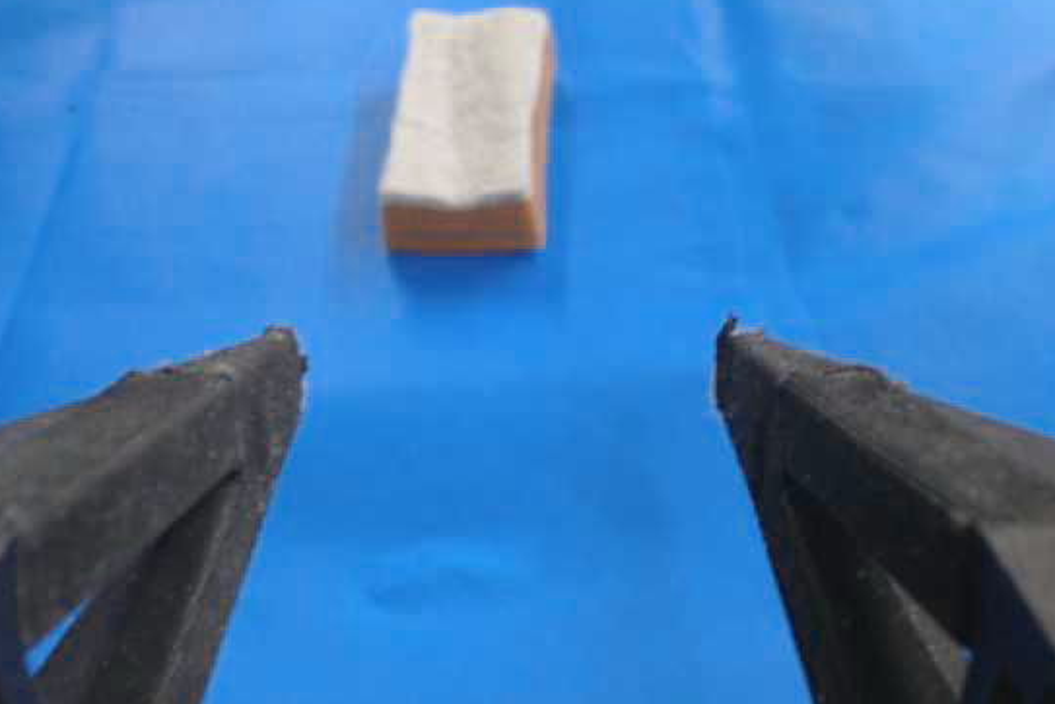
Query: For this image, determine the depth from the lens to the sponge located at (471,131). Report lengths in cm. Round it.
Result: 46 cm
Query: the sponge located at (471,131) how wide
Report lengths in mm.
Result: 61 mm
